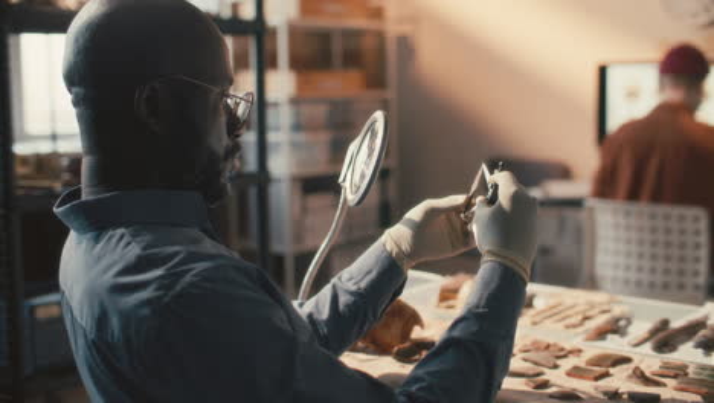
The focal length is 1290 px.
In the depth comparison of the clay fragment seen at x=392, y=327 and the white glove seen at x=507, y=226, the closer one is the white glove.
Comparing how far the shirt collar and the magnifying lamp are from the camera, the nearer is the shirt collar.
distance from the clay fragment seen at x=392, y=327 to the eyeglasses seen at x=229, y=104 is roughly 0.53 m
